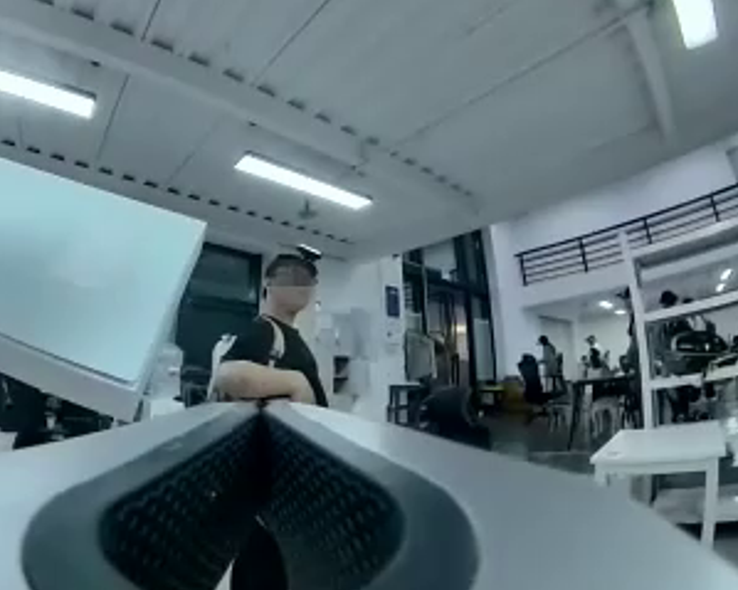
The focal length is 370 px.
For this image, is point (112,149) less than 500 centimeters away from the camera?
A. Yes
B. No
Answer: A
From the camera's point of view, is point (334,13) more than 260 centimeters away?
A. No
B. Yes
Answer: A
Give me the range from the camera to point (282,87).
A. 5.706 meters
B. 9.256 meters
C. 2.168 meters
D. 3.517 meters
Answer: C
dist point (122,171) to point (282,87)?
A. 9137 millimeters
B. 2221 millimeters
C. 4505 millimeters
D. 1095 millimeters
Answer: B
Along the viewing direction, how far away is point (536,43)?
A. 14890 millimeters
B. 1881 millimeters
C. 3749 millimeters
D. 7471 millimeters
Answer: B
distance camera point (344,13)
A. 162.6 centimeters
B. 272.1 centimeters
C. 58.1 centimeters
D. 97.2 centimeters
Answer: A
